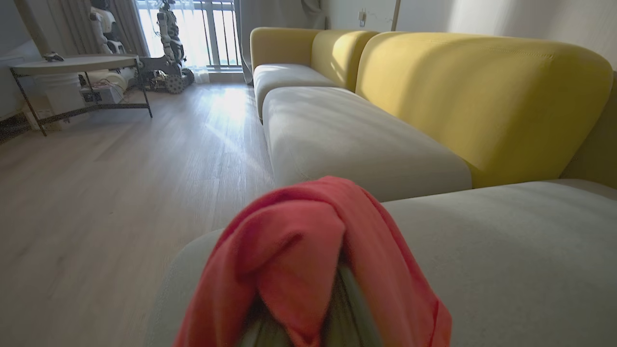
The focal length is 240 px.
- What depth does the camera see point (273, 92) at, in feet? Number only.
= 4.5
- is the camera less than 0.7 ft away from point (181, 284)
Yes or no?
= no
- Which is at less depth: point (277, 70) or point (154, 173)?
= point (154, 173)
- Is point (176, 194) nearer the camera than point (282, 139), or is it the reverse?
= point (282, 139)
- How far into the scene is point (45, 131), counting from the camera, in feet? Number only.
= 5.5
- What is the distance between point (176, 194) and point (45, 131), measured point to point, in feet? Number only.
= 4.9
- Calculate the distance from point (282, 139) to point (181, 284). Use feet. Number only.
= 1.9
